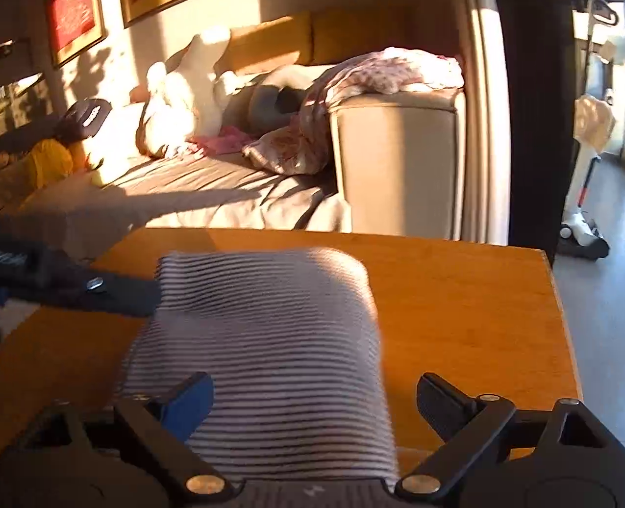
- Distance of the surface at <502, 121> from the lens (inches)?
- 34.1in
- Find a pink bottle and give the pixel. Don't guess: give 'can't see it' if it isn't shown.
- can't see it
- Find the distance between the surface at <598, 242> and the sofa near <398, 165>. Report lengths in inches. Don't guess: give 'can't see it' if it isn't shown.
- 45.9in
